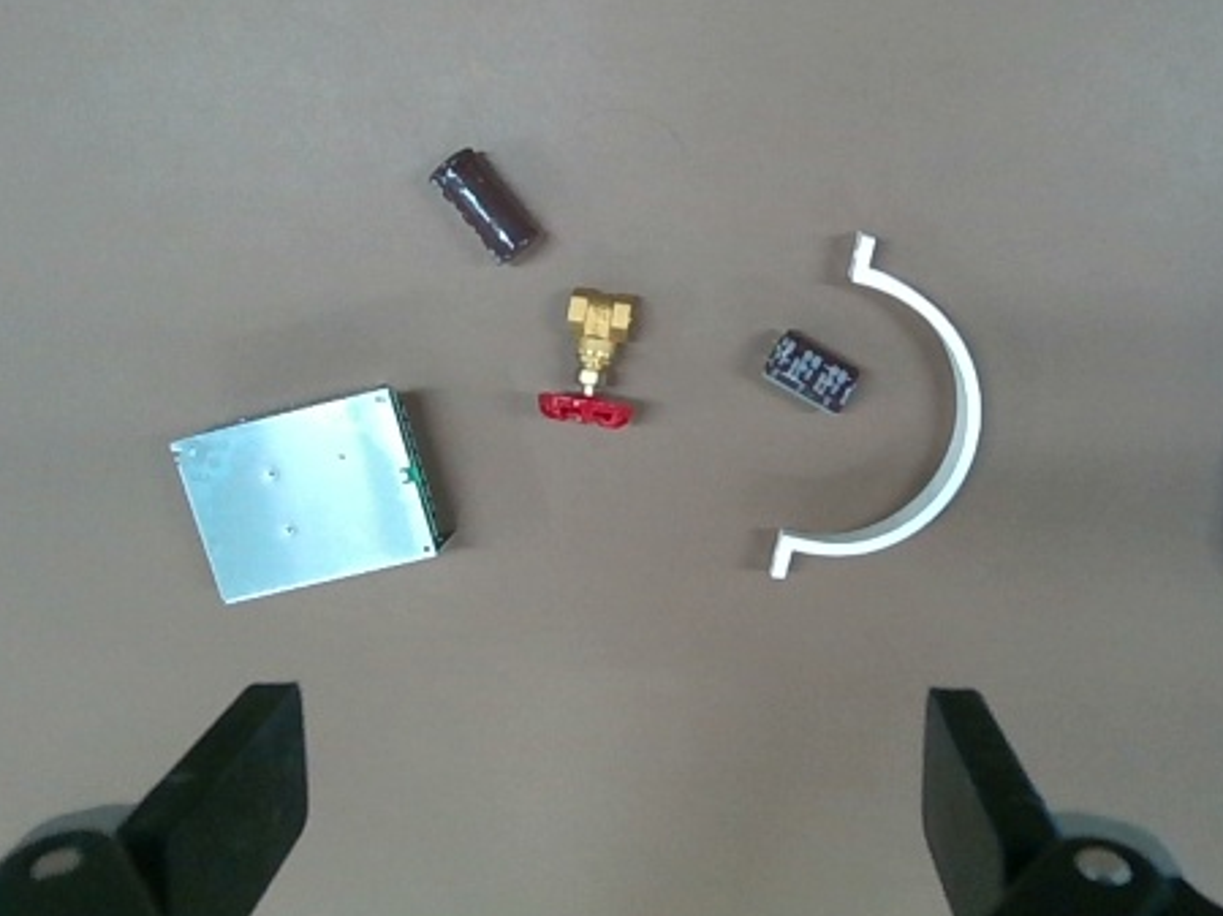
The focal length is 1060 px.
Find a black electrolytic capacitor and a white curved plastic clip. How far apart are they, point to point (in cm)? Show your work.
Black electrolytic capacitor: at (468, 180), depth ≈ 57.0 cm
White curved plastic clip: at (933, 498), depth ≈ 58.3 cm
Gap across the image ≈ 30.8 cm
Depth gap = 58.3 − 57.0 = 1.3 cm
Straight-line distance = √(gap across the image² + depth gap²) = √(30.8² + 1.3²) = 30.8 cm
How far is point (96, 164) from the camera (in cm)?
59.7
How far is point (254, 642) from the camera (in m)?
0.636
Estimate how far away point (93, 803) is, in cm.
65.6
